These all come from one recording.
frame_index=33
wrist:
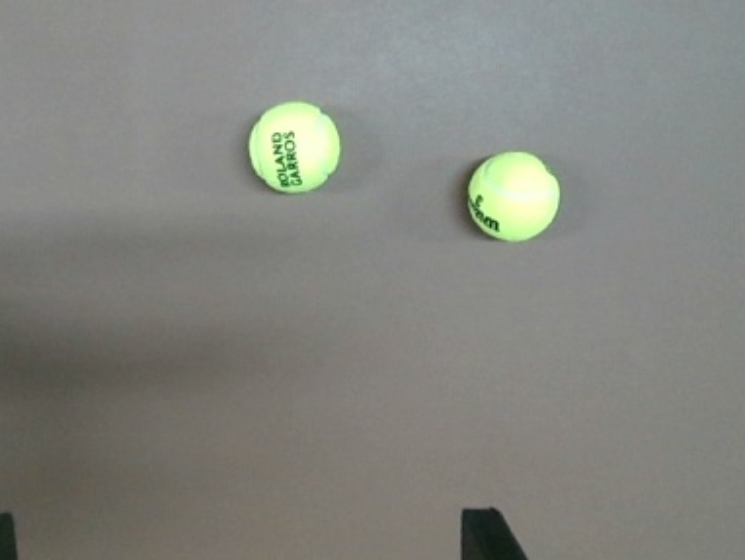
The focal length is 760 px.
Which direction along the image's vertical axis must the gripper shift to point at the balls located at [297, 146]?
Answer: up
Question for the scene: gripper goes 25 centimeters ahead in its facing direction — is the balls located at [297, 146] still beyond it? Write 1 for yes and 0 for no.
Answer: 1
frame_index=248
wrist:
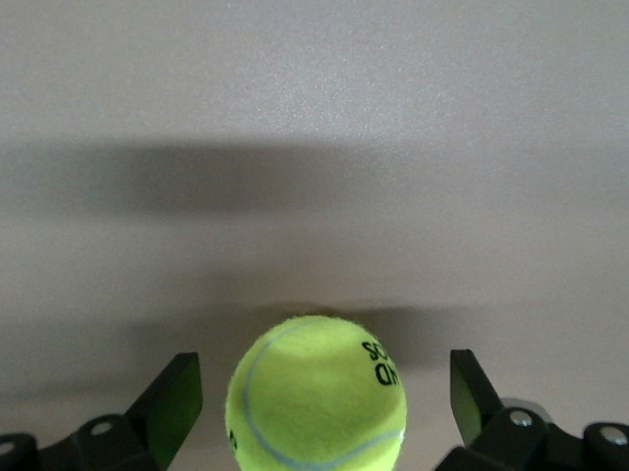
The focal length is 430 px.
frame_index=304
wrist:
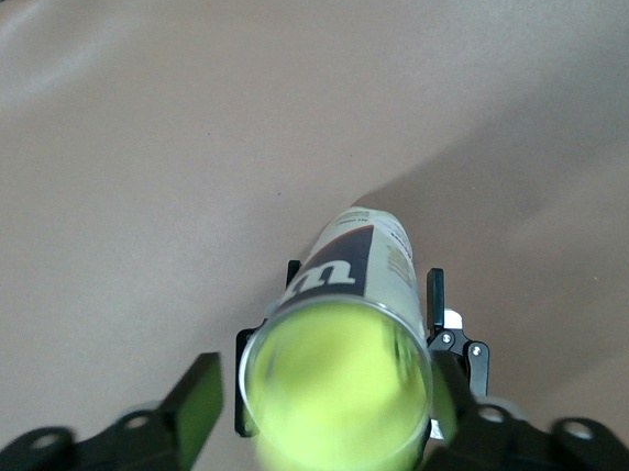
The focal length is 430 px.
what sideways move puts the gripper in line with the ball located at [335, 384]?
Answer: right: 0.4 centimeters
